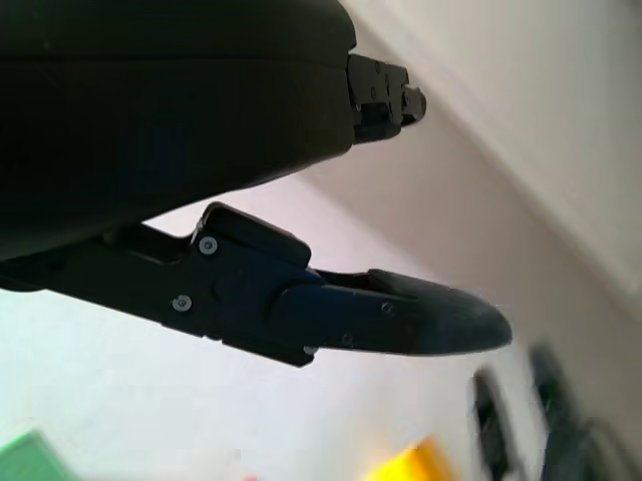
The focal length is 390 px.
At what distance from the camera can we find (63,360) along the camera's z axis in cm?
22.4

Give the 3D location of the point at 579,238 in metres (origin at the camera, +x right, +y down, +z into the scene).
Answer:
(0.391, 0.003, 0.589)

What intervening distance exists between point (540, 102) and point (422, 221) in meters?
0.209

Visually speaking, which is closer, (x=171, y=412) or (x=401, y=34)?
(x=171, y=412)

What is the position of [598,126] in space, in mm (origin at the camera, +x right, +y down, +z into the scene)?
(351, -139, 493)

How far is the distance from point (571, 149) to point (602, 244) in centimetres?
18.0

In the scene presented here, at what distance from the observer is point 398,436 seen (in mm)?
359

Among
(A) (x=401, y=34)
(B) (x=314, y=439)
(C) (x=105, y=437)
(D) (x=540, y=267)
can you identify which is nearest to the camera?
(C) (x=105, y=437)

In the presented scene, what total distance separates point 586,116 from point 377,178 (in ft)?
0.881

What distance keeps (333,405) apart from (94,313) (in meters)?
0.200

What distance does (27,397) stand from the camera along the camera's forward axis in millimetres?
203

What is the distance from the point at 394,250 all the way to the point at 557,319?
1.060 ft

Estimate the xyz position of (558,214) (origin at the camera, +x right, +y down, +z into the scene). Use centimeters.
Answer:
(33.9, -3.1, 55.7)

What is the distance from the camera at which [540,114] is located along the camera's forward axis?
0.488 m

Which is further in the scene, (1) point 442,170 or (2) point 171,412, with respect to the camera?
(1) point 442,170

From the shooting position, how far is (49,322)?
23.4 cm

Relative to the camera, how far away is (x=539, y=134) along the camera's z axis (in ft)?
1.650

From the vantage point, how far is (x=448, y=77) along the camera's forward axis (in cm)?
45.7

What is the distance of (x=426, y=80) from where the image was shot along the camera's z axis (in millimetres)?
453

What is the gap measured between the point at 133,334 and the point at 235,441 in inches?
3.88

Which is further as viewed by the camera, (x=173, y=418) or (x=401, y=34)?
(x=401, y=34)

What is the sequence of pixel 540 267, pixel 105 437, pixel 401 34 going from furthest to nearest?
pixel 540 267 > pixel 401 34 > pixel 105 437

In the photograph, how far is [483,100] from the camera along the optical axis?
0.481 meters
